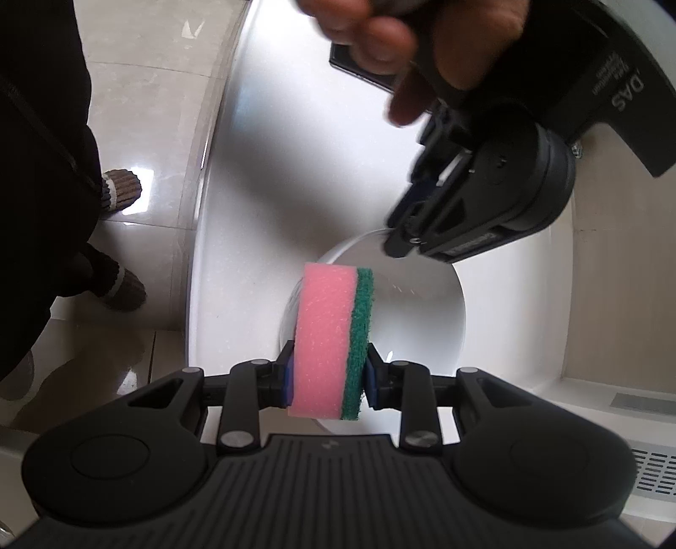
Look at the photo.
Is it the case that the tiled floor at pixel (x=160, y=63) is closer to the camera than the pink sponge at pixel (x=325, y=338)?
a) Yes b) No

b)

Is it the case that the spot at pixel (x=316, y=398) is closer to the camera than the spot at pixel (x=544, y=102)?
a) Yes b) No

b)

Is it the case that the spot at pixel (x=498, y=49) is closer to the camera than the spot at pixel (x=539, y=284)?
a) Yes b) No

a)

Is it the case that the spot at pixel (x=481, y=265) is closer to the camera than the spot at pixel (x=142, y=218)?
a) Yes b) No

a)

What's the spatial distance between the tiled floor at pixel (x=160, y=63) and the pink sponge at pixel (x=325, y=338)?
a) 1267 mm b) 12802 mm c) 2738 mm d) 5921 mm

a)

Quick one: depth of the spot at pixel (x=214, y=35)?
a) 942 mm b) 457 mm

a)

